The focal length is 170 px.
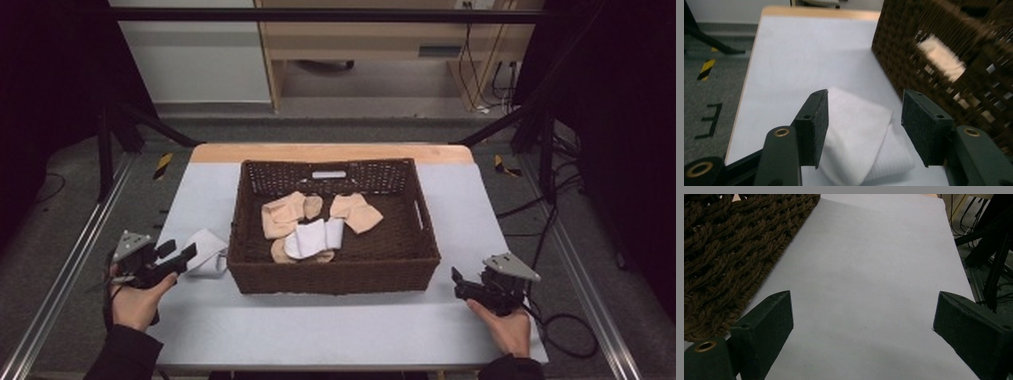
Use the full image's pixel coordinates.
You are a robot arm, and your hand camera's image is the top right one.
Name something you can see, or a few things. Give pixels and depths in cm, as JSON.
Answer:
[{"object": "folded white cloth", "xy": [860, 134], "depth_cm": 18.2}]

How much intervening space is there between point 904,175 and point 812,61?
0.202 meters

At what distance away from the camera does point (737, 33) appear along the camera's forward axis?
134.2 cm

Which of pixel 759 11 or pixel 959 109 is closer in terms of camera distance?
pixel 959 109

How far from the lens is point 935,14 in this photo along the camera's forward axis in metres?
0.165

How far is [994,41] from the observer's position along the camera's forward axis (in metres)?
0.121

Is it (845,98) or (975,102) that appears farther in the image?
(845,98)

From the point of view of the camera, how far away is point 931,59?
7.15 inches

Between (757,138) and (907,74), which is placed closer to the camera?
(757,138)

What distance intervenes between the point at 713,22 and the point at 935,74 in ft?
5.361

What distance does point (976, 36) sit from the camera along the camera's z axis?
13.1cm

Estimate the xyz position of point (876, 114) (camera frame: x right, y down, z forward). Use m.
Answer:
(0.035, 0.026, 0.208)

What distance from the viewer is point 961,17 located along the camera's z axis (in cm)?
14.3

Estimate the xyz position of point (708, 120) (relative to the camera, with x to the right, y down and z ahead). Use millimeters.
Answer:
(-714, 140, 850)

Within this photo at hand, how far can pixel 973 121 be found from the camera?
14.7 cm

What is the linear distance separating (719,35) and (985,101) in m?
1.675

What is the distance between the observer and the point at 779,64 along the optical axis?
0.833 ft

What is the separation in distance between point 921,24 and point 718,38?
5.141ft
